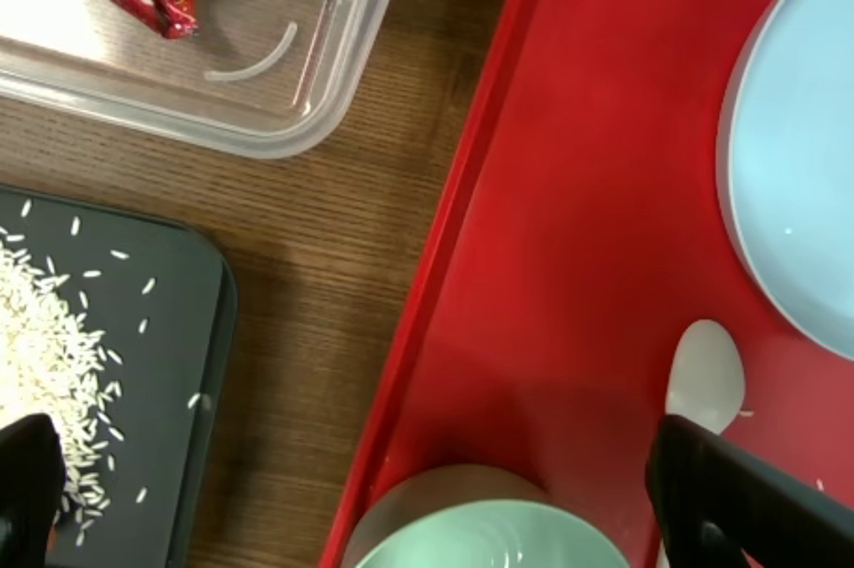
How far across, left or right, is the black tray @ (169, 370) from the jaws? About 7.3 centimetres to the left.
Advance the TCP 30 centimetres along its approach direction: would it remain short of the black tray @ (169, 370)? nope
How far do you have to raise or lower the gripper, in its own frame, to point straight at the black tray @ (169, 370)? You'd move 7.9 centimetres down.
